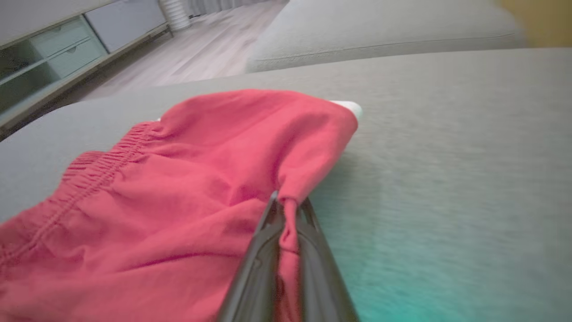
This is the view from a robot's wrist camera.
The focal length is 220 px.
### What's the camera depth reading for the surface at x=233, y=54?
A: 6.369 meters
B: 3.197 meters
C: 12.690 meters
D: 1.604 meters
D

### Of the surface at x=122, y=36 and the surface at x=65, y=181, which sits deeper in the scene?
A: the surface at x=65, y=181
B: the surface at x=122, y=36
B

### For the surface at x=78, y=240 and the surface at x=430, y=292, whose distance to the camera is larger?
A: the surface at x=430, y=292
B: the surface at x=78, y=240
B

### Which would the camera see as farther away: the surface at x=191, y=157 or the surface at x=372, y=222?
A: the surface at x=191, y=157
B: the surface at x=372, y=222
A

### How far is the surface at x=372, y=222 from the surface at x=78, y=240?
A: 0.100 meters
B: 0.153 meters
B

